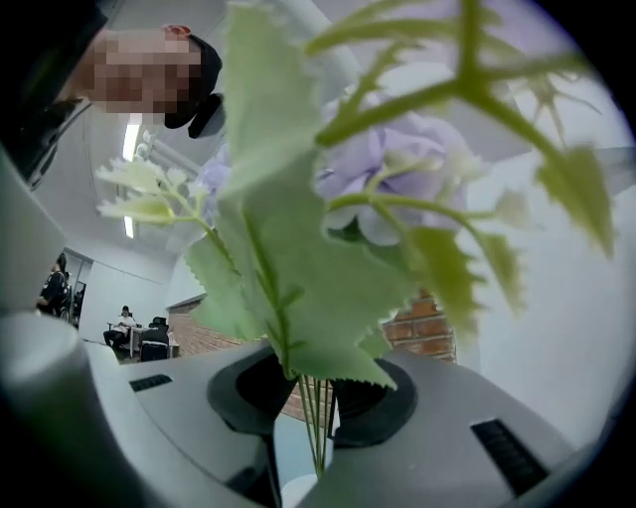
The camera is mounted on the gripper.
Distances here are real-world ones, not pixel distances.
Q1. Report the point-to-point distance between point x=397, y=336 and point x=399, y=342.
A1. around 0.020 meters

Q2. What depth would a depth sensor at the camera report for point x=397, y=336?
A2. around 0.390 meters

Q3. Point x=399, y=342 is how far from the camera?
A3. around 0.378 meters

